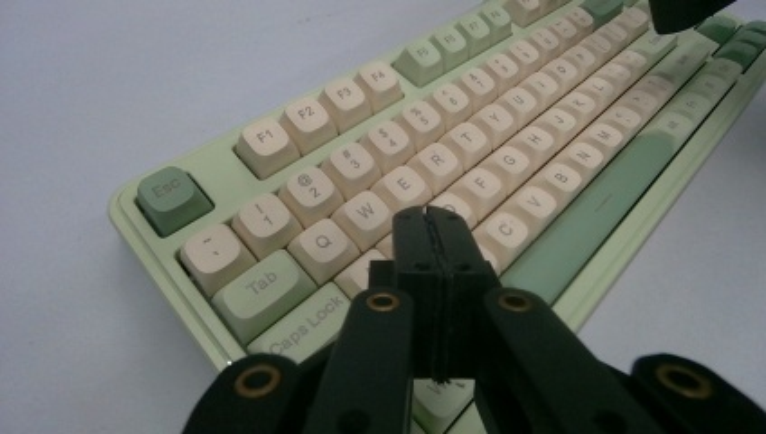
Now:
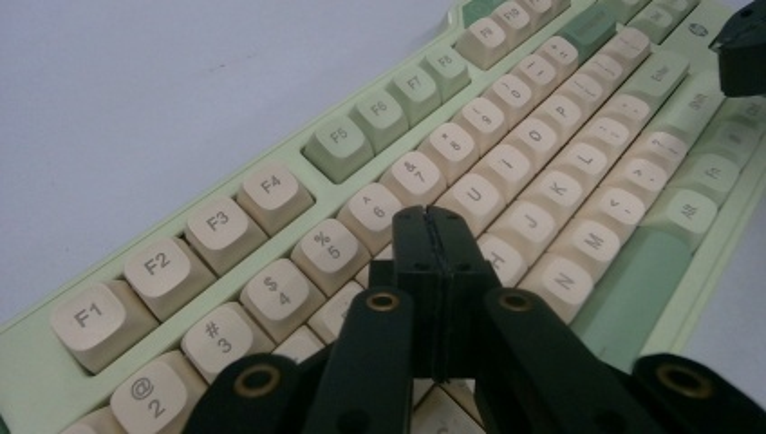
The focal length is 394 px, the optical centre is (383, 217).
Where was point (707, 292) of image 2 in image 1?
[684, 178]
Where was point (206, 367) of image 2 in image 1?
[344, 174]
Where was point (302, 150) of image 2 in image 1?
[391, 65]
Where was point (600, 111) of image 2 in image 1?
[609, 60]
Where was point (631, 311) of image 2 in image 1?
[630, 177]
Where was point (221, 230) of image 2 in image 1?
[346, 98]
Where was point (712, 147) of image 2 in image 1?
[692, 89]
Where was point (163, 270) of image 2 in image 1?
[310, 117]
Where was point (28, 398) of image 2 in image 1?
[222, 186]
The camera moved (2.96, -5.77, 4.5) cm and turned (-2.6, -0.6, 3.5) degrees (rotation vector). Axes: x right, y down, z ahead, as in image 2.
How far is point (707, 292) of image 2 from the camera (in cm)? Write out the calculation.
Same point in image 1: (684, 178)
Lens distortion: small
Without the rotation = (684, 178) rotated by (2.6, 0.6, -3.5) degrees = (689, 141)
Disparity in y = 141 - 292 = -151 px
Pixels from centre = 141 - 217 = -76 px
Depth = (focal length * move down - pixels from centre * move ahead) / disparity = (394 * (-5.77) - (-76) * 4.5) / (-151) = (-2273.38 - (-342)) / (-151) = -1931.38 / (-151) = 12.8 cm
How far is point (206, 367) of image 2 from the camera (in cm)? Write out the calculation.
Same point in image 1: (344, 174)
Lens distortion: small
Without the rotation = (344, 174) rotated by (2.6, 0.6, -3.5) degrees = (345, 158)
Disparity in y = 158 - 367 = -209 px
Pixels from centre = 158 - 217 = -59 px
Depth = (focal length * move down - pixels from centre * move ahead) / disparity = (394 * (-5.77) - (-59) * 4.5) / (-209) = (-2273.38 - (-265.5)) / (-209) = -2007.88 / (-209) = 9.6 cm
